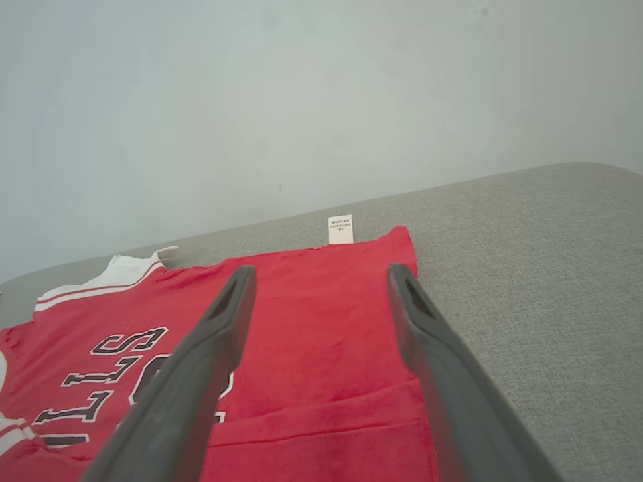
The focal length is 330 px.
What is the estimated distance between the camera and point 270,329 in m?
0.255

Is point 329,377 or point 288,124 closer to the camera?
point 329,377

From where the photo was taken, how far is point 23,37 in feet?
1.860

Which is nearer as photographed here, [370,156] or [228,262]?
[228,262]

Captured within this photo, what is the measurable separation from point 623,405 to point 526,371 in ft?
0.155

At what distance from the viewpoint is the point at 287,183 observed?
0.630 metres

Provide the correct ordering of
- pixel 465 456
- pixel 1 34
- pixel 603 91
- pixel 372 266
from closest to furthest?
pixel 465 456
pixel 372 266
pixel 603 91
pixel 1 34

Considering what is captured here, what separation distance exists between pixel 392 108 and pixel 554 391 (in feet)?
1.625

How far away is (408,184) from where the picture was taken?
1.994ft

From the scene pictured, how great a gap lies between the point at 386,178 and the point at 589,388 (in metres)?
0.486

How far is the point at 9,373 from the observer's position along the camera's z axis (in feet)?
0.946

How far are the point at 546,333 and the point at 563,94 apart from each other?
50.3 centimetres

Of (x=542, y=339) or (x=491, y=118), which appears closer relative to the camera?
(x=542, y=339)

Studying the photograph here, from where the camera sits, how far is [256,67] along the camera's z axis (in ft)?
1.808

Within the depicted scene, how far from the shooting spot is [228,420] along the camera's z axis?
0.657 ft

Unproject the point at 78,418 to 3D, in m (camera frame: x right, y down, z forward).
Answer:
(-0.179, 0.130, 0.230)

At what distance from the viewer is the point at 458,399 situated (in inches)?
2.46

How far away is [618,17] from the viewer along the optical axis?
0.470 m

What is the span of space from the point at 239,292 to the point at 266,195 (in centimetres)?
56.4

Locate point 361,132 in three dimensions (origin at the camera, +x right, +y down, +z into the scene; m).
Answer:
(0.070, -0.189, 0.578)

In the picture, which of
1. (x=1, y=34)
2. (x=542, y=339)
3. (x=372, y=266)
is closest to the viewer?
(x=542, y=339)

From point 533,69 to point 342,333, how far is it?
1.776 feet

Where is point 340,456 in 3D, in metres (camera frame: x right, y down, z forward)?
(0.010, 0.113, 0.161)
